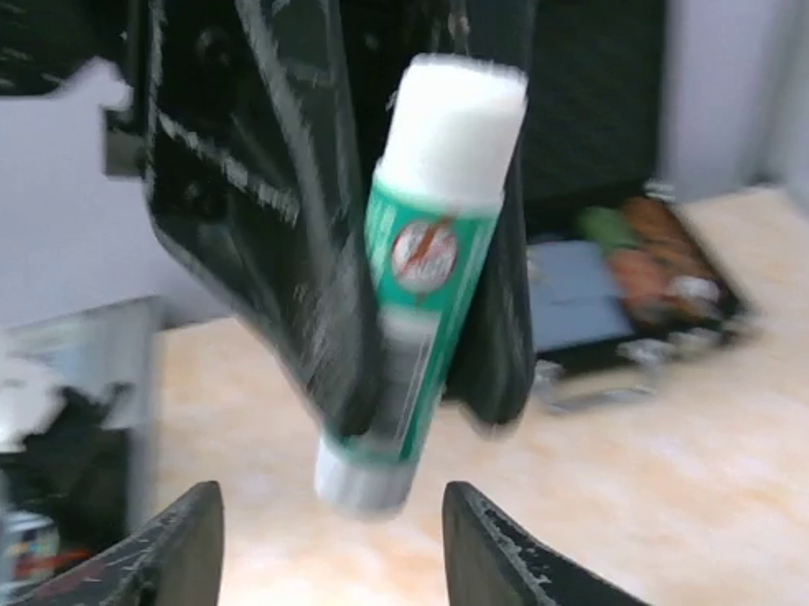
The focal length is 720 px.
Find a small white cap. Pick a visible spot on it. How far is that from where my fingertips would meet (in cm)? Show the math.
Where the fingertips would meet: pixel (333, 498), depth ≈ 14.9 cm
Small white cap: pixel (364, 489), depth ≈ 13.0 cm
Ahead = object depth - fingertip depth = 13.0 - 14.9 = -1.9 cm
Right of the fingertips ≈ 0.6 cm
Down from the fingertips ≈ -0.4 cm
Distance = √(ahead² + right² + down²) = √((-1.9)² + 0.6² + (-0.4)²) = 2.0 cm
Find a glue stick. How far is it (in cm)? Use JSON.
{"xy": [462, 97], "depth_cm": 9.3}
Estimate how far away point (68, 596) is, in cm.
8.7
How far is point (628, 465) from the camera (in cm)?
57.8
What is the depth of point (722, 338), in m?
0.625
